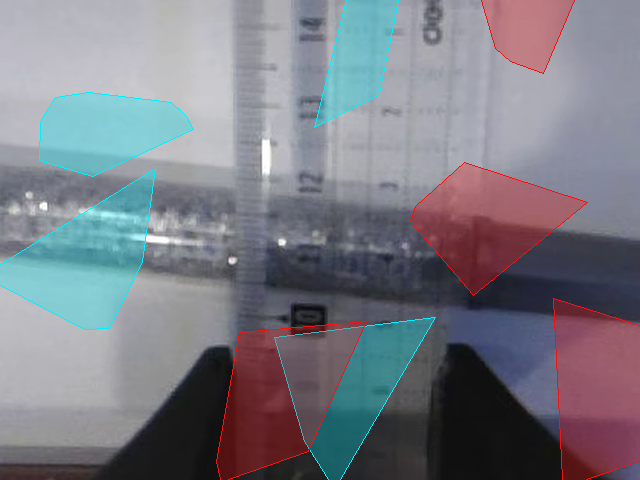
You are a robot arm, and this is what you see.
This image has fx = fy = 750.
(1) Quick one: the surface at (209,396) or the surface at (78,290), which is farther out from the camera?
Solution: The surface at (78,290)
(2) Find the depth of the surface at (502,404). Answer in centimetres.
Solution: 10 cm
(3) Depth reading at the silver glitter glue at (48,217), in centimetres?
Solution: 11 cm
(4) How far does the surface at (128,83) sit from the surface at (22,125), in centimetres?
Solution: 2 cm
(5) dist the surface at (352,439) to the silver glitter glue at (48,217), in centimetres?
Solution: 6 cm
